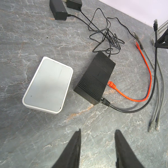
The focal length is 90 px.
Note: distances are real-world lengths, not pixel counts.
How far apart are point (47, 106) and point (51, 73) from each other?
66 millimetres

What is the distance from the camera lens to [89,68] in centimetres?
24.9

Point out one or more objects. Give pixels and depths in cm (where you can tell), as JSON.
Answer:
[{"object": "black switch", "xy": [94, 78], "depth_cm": 24.6}, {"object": "white box", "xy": [48, 85], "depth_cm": 20.6}, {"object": "red cable", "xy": [151, 78]}]

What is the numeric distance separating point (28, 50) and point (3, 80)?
0.078 meters

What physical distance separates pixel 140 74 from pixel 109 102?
216 millimetres

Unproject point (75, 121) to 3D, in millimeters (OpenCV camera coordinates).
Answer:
(-19, 81, 221)

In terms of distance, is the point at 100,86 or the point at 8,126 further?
the point at 100,86

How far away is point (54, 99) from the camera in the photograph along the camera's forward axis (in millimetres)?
201

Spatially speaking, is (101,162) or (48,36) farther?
(48,36)

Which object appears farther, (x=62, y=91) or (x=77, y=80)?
(x=77, y=80)

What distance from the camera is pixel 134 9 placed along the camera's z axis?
49.9 centimetres

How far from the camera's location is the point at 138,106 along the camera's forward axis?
30.5cm

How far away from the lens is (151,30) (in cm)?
56.3

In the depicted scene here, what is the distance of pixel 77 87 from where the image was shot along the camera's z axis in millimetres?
222

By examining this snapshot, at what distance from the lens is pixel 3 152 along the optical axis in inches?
6.69

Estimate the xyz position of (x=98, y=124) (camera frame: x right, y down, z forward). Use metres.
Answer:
(0.037, 0.096, 0.236)

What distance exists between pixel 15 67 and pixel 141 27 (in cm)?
63.8

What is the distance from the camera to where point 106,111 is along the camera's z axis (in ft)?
0.840
